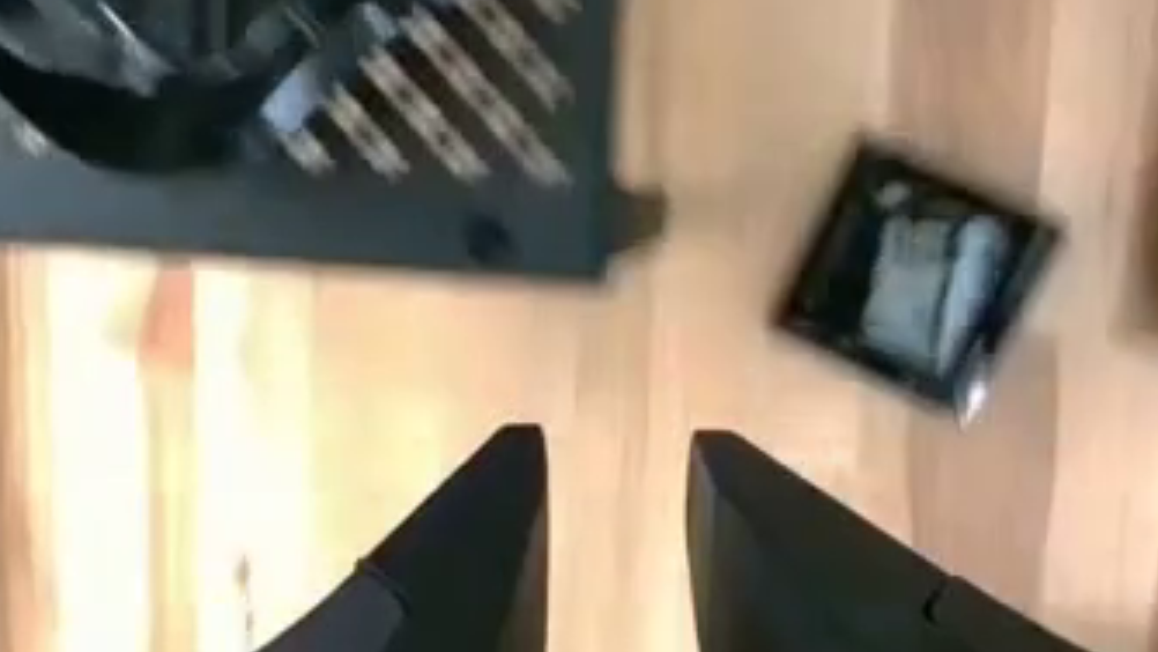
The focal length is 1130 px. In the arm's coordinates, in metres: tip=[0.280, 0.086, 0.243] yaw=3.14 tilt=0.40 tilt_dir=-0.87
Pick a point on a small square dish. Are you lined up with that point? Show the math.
Small square dish: pixel (927, 254)
Where the gripper would land: (773, 322)
Error right in the image ≈ 0.043 m
Error up in the image ≈ 0.020 m
Image right, in the arm's axes = (cos(yaw), sin(yaw)) = (cos(3.14), sin(3.14)) = (-1.000, 0.002)
Image up, in the arm's axes = (-sin(yaw), cos(yaw)) = (-0.002, -1.000)
Move = error right × image right + error up × image up = 0.043 × (-1.000, 0.002) + 0.020 × (-0.002, -1.000) = (-0.043, -0.020) m
Target = tip + move = (0.280, 0.086) + (-0.043, -0.020) = (0.237, 0.066) m
Length of the move = √((-0.043)² + (-0.020)²) = 0.047 m
Lined up (within 0.02 m)? 0.047 ≥ 0.02, so no
